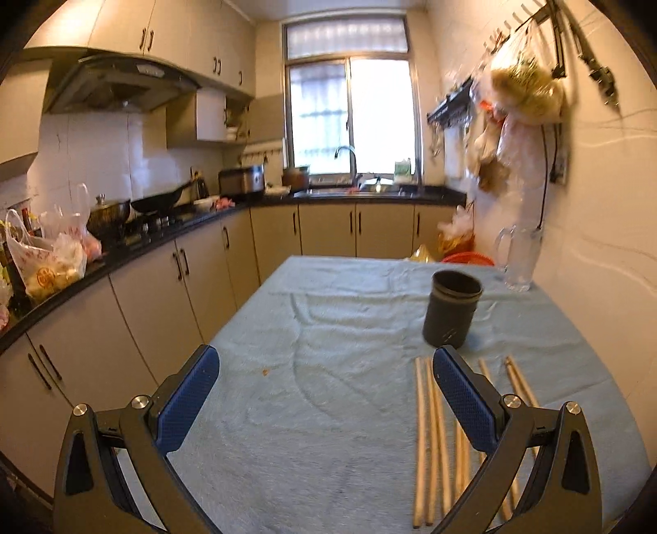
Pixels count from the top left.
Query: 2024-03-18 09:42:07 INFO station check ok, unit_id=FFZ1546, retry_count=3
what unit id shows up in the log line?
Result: the unit id is FFZ1546.
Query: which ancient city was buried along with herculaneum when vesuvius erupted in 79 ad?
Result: it was pompeii.
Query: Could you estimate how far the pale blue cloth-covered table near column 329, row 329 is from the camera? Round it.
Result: approx. 41 centimeters
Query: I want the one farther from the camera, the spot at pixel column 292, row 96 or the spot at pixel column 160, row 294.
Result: the spot at pixel column 292, row 96
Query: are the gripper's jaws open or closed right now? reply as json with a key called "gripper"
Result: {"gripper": "open"}
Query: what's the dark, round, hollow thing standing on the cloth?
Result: a dark cup
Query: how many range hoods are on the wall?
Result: there is one range hood.
